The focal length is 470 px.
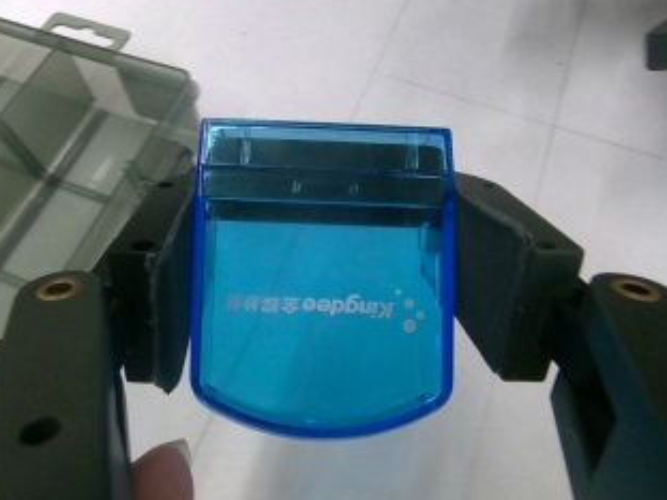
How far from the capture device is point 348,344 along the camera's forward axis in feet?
0.265

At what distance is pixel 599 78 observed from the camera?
9.95 inches

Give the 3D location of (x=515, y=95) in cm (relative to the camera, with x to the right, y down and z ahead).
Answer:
(9.2, -7.8, 24.5)

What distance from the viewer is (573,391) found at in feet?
0.236

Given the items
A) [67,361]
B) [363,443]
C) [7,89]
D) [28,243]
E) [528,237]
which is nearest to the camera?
[67,361]

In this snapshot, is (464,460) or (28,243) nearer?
(464,460)

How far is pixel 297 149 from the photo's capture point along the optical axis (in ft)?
0.280

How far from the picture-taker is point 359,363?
8.0 centimetres

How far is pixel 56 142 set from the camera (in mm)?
205

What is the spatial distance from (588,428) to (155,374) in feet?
0.209

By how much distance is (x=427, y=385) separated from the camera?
81 millimetres

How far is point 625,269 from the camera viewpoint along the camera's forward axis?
0.674 feet

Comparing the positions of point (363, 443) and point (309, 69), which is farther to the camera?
point (309, 69)

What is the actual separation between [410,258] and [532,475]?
12.6 centimetres

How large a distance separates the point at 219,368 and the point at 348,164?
43 mm

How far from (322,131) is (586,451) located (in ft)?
0.211

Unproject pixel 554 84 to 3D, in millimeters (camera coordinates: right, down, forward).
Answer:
(113, -85, 250)
